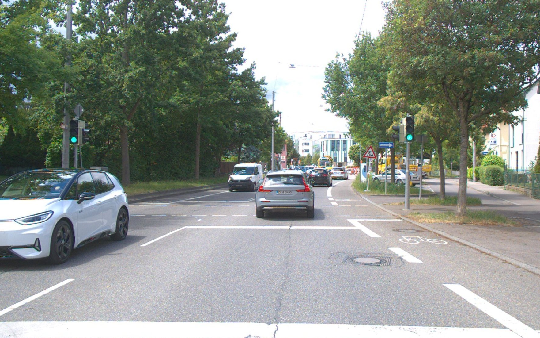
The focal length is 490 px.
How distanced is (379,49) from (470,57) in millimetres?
3820

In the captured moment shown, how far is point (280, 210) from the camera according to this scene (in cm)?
1502

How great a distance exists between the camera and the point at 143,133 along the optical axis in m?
36.1

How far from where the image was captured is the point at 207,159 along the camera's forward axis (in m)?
49.8

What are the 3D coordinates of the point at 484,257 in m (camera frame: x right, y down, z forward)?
(3.80, 1.49, 8.73)

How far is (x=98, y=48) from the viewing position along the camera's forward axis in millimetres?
26965

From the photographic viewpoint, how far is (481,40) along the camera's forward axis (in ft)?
40.8

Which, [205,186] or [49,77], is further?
[205,186]

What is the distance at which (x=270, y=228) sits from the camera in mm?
12716

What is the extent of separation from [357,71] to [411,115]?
25.3ft

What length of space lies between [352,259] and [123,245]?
4792mm

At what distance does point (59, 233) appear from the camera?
834 centimetres

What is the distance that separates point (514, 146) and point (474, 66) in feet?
144

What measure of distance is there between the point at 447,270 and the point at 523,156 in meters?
45.8

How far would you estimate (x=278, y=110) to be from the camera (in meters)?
50.7

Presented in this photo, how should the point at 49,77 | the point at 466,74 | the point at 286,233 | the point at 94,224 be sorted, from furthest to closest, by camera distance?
the point at 49,77, the point at 466,74, the point at 286,233, the point at 94,224

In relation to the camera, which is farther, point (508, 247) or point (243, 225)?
point (243, 225)

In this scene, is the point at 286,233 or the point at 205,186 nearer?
the point at 286,233

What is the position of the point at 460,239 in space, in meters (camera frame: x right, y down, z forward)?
(4.15, 1.46, 10.70)

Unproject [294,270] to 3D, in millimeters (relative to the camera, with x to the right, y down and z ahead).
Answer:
(364, 1457, 7455)

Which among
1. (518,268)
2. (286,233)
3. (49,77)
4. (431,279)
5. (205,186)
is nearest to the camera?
(431,279)

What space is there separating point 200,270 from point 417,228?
23.0ft

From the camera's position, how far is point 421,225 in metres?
13.4
